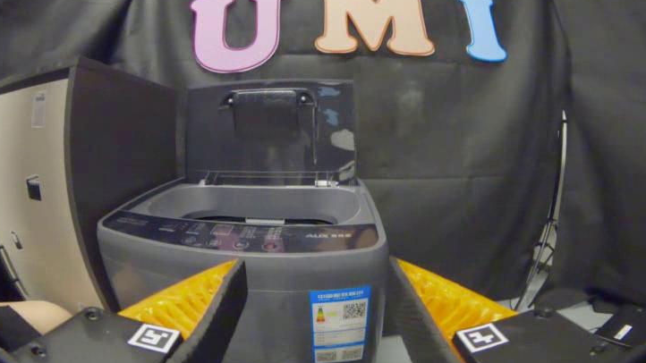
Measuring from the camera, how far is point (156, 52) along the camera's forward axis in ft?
2.33

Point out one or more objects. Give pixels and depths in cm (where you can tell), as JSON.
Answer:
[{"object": "cabinet", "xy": [50, 173]}, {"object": "washer", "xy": [257, 281], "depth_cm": 26.1}, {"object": "control panel", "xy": [246, 234], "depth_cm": 30.7}]

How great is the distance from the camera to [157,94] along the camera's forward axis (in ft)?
1.54

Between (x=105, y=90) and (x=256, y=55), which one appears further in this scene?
(x=256, y=55)

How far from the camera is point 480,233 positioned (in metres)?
0.78

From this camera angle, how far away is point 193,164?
1.824 feet

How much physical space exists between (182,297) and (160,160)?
19.38 inches

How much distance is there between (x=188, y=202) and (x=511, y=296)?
1.09m

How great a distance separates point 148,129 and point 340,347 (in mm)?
495

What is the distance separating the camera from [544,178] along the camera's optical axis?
748 millimetres

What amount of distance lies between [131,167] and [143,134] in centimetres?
7.5

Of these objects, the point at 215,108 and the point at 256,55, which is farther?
the point at 256,55

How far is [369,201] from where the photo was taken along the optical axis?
40.4 centimetres

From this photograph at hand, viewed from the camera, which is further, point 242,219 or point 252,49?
point 252,49

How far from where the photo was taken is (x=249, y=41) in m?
0.69

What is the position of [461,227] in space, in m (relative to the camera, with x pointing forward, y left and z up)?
(0.769, -0.393, -0.161)

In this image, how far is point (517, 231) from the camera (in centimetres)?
78.0

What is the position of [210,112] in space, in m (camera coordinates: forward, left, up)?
(0.540, 0.226, 0.154)
